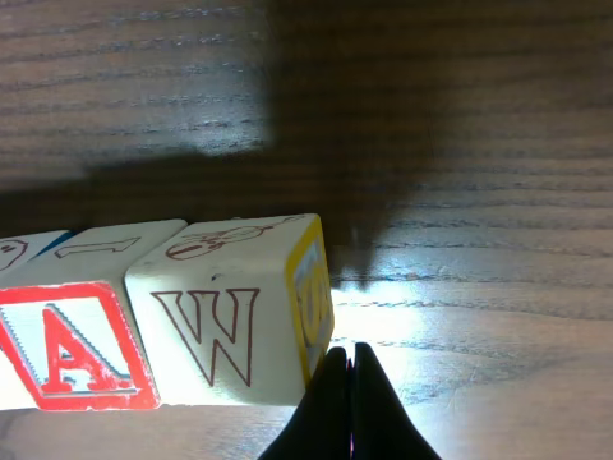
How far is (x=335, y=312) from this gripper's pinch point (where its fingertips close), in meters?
0.021

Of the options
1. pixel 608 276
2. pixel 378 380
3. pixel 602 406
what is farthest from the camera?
pixel 602 406

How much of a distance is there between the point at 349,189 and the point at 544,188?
44mm

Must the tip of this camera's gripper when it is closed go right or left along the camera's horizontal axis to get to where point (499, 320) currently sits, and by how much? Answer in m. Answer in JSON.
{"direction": "right", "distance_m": 0.044}

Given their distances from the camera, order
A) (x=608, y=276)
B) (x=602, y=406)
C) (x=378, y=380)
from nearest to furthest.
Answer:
(x=378, y=380)
(x=608, y=276)
(x=602, y=406)

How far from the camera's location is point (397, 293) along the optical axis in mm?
107

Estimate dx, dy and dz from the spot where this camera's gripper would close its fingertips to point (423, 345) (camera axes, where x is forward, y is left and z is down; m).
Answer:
(0.020, -0.025, -0.002)

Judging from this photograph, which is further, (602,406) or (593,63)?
(602,406)

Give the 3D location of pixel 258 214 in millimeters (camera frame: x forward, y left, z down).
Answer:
(100, 11, -4)

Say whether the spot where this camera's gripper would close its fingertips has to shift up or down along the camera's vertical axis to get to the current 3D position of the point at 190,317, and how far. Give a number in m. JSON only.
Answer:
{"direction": "up", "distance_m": 0.018}

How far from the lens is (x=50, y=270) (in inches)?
3.42

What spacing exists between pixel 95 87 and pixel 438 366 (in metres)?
0.111

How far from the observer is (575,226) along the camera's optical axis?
92 millimetres

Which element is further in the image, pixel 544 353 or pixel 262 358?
pixel 544 353

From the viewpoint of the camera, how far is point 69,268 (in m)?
0.086

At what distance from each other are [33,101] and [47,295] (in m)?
0.043

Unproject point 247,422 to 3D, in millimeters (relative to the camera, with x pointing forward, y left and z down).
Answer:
(138, 19, 63)

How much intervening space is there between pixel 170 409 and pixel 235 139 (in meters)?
0.096

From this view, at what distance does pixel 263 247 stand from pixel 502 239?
0.187ft

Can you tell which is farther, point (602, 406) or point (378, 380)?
point (602, 406)

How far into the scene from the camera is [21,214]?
0.108 meters

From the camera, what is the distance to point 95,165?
99mm

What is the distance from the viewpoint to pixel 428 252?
100mm

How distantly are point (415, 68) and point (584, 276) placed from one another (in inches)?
2.64

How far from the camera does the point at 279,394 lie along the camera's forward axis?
8.2cm

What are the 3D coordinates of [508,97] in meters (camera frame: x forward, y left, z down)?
(0.081, -0.041, -0.027)

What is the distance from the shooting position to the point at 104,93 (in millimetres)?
91
